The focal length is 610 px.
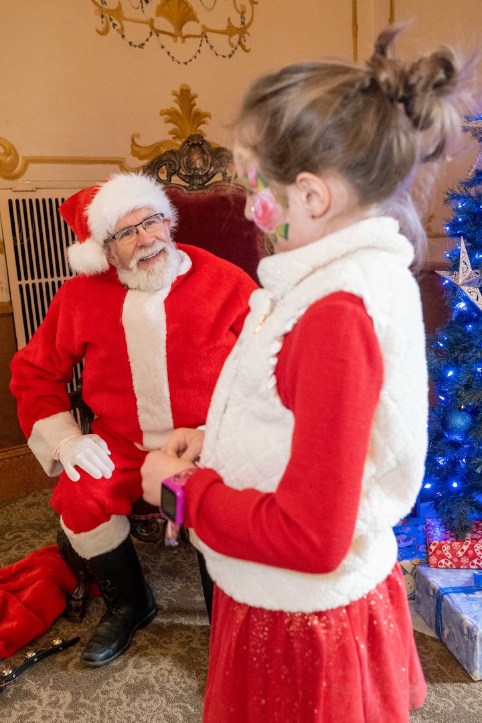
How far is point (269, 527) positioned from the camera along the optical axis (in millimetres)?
676

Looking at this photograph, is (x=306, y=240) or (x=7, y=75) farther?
(x=7, y=75)

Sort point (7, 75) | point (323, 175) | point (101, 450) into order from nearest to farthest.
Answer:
point (323, 175) < point (101, 450) < point (7, 75)

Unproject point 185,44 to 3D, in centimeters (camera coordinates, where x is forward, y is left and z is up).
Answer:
(314, 29, 162)

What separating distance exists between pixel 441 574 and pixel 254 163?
5.53 ft

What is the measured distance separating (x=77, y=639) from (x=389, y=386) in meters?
1.72

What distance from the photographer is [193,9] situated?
3129mm

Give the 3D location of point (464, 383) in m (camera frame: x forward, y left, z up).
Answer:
(1.97, -0.72, -0.07)

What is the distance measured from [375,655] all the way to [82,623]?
1548mm

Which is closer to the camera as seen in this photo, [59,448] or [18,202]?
[59,448]

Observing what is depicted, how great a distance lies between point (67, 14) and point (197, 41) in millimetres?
671

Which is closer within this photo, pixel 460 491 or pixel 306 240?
pixel 306 240

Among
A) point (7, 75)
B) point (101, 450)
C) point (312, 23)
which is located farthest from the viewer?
point (312, 23)

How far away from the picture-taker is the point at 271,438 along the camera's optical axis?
30.5 inches

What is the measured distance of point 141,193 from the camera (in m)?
2.05

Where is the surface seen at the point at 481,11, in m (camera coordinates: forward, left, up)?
(2.80, -1.10, 1.59)

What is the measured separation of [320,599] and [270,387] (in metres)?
0.29

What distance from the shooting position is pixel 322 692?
788 mm

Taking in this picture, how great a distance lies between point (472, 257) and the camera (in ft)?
6.44

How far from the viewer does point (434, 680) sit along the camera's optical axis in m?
1.78

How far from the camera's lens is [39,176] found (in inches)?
115

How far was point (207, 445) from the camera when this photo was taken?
2.75 ft

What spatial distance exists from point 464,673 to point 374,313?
1.58 metres
